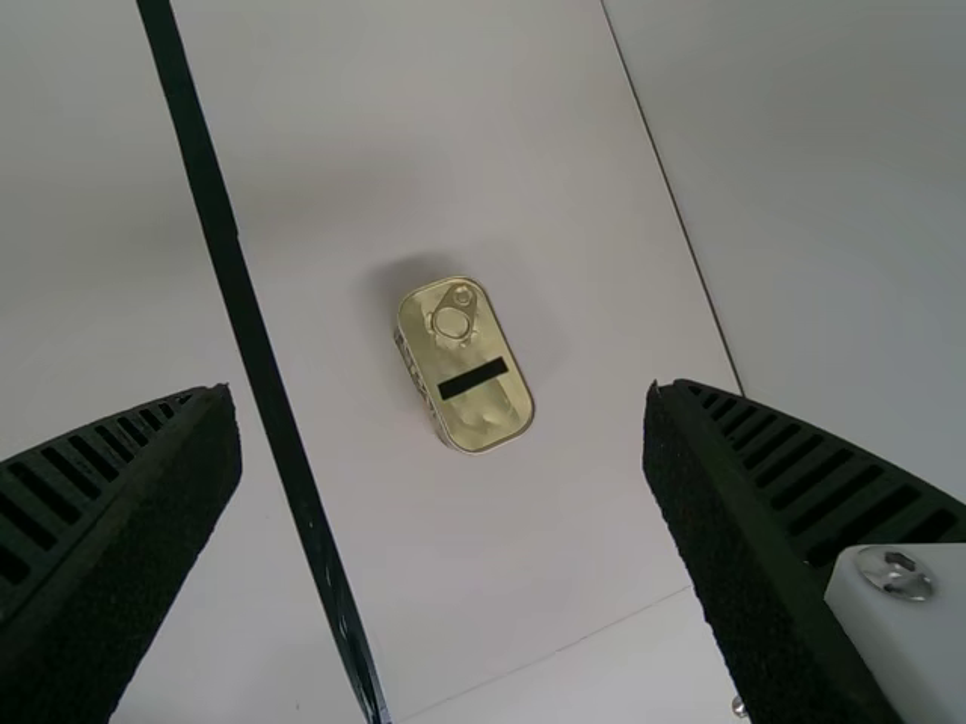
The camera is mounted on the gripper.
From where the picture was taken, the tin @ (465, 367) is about 34.1 cm away.
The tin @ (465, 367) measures 5.9 cm across.
